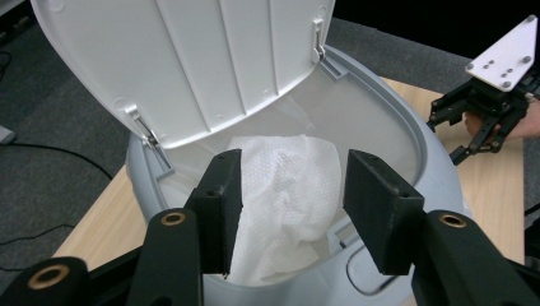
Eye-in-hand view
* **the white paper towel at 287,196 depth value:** 23.7 cm
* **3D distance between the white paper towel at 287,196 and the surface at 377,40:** 158.4 cm
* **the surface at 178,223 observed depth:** 6.5 cm
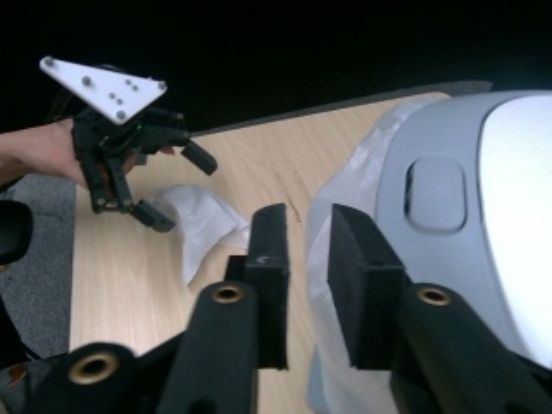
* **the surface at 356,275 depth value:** 7.7 cm
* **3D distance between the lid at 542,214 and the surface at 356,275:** 10.1 cm
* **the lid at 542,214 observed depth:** 13.7 cm
